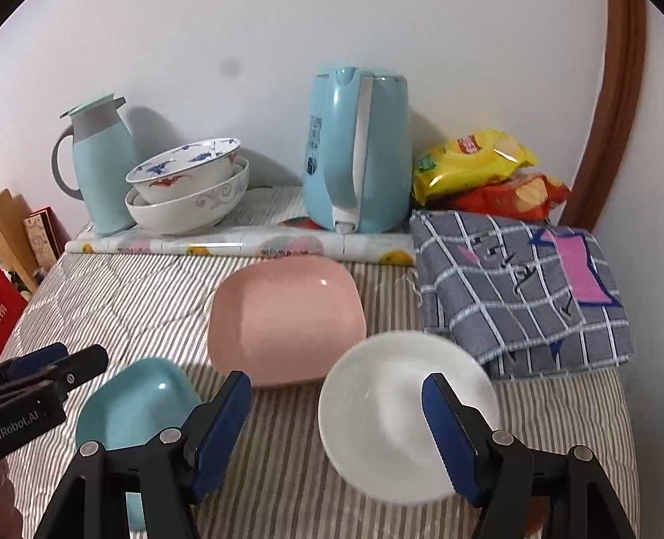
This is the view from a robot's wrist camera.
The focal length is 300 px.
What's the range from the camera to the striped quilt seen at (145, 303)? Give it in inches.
Roughly 12.5 inches.
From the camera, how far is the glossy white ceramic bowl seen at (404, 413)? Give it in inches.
The depth is 8.1 inches.
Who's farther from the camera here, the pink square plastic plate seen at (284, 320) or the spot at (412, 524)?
That's the pink square plastic plate seen at (284, 320).
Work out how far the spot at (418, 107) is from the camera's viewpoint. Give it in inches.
It's 15.7 inches away.
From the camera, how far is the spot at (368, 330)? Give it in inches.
It's roughly 11.2 inches from the lens.
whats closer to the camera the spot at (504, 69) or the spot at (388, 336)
The spot at (388, 336) is closer to the camera.
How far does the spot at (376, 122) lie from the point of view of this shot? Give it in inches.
I'd estimate 11.5 inches.
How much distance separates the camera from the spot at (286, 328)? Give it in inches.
Somewhere near 11.3 inches.
